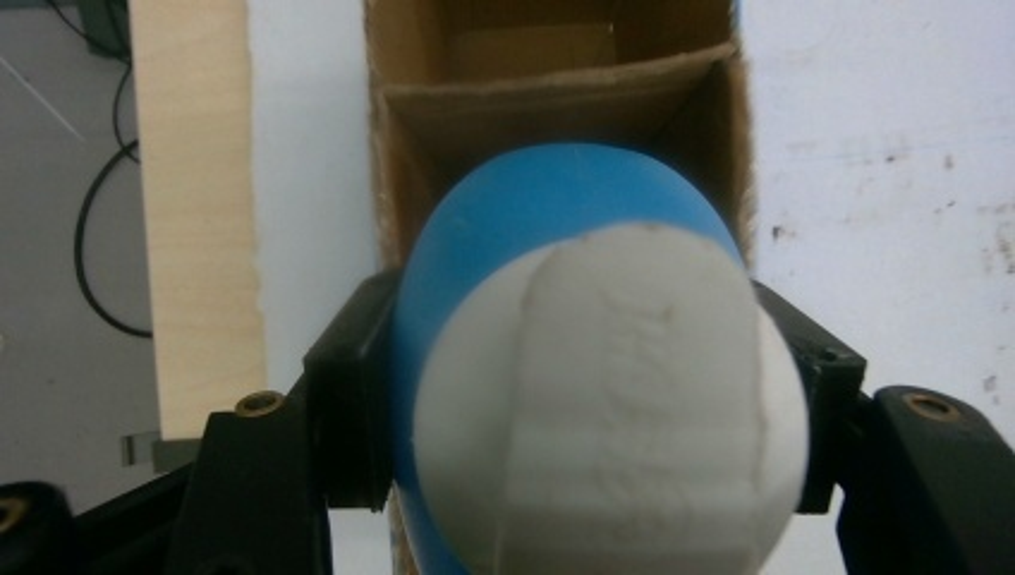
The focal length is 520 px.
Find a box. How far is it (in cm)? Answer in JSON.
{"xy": [508, 101], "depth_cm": 14.7}
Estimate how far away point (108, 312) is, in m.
1.010
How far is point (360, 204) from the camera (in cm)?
31.2
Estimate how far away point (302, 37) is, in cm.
31.7
